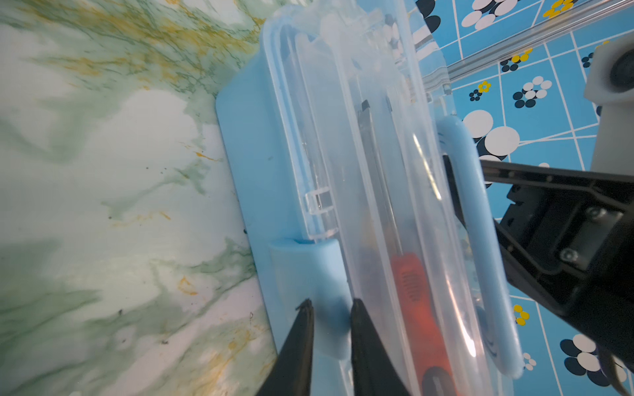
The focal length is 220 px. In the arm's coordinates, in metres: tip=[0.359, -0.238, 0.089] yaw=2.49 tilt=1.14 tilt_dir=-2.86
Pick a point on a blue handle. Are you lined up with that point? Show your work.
Blue handle: pixel (480, 240)
Going straight down, the gripper lands at: (329, 311)
Error right in the image ≈ 0.030 m
Error up in the image ≈ 0.025 m
Image right, in the arm's axes = (cos(yaw), sin(yaw)) = (cos(2.49), sin(2.49)) = (-0.795, 0.606)
Image up, in the arm's axes = (-sin(yaw), cos(yaw)) = (-0.606, -0.795)
Move = error right × image right + error up × image up = 0.030 × (-0.795, 0.606) + 0.025 × (-0.606, -0.795) = (-0.039, -0.002) m
New position = tip + move = (0.359, -0.238) + (-0.039, -0.002) = (0.320, -0.240) m
Length of the move = √((-0.039)² + (-0.002)²) = 0.039 m
Lined up (within 0.02 m)? 0.039 ≥ 0.02, so no
